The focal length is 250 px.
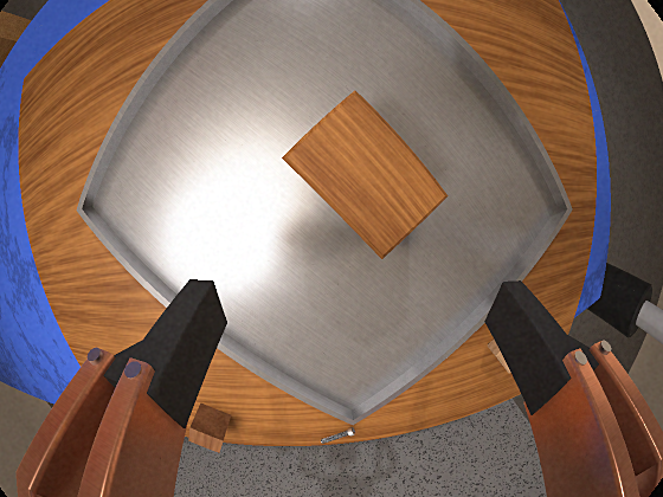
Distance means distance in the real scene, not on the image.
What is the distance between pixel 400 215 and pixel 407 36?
4.07 inches

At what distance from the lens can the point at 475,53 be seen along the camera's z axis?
88mm

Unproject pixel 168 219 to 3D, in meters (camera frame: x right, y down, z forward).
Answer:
(-0.088, -0.016, 0.117)

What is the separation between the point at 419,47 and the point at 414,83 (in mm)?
23

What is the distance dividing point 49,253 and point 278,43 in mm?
245

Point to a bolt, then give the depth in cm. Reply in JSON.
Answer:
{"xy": [339, 434], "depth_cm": 17.0}

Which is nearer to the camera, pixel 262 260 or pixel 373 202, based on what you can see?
pixel 373 202

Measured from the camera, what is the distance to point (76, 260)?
0.123 m

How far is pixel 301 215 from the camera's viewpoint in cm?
12.0

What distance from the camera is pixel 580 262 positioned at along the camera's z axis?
141 millimetres

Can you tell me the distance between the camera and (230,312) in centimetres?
13.4

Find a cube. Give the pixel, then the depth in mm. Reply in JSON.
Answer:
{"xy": [208, 427], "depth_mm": 143}

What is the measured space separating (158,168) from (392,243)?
0.123 m

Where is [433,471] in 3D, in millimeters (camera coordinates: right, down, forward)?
(191, 410, 308)

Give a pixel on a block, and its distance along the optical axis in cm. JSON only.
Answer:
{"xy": [366, 174], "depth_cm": 7.3}

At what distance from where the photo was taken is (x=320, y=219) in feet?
0.397

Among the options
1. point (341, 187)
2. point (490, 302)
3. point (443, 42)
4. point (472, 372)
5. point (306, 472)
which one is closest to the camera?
point (341, 187)

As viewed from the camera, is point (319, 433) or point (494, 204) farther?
point (319, 433)

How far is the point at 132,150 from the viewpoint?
0.104 m

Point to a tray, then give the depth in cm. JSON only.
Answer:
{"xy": [271, 233], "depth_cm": 12.2}

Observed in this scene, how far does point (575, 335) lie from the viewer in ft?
3.779
